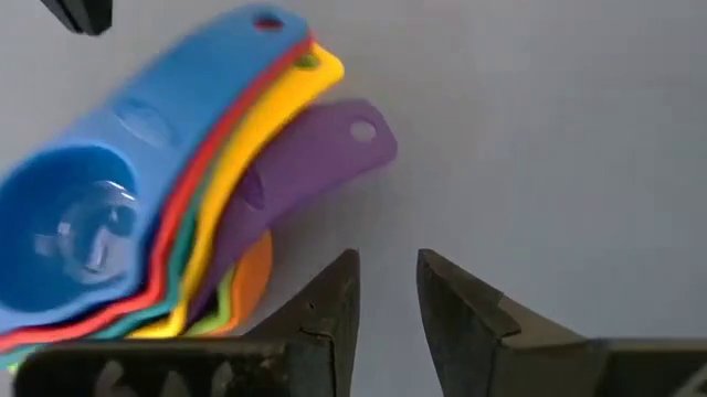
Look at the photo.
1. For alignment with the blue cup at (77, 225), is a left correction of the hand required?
Yes.
